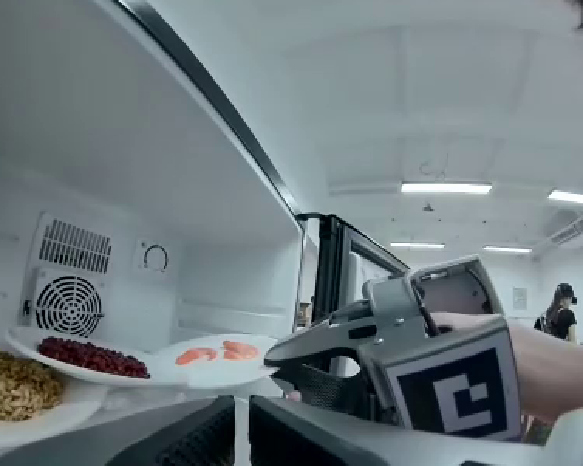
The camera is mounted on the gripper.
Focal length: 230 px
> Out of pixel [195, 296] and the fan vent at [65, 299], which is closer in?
The fan vent at [65, 299] is nearer the lens.
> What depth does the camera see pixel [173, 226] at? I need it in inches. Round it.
I'd estimate 12 in.
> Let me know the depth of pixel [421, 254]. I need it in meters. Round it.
5.81 m, roughly.
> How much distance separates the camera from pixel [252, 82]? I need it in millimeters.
Looks like 2005 mm.
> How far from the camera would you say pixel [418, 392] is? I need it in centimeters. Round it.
9 cm, roughly.
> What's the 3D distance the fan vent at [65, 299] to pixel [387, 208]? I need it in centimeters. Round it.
Best guess: 529 cm.
